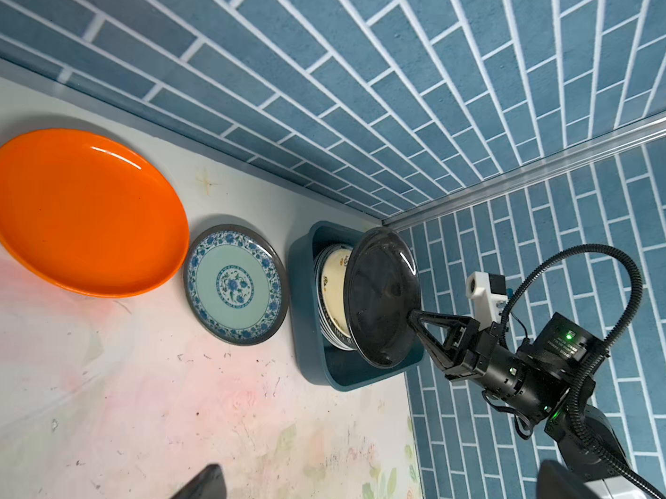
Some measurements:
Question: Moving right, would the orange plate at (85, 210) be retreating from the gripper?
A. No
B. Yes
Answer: A

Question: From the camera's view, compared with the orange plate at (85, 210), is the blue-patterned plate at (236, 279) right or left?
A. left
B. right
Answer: B

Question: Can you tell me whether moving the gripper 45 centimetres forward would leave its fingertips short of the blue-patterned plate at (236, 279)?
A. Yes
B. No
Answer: B

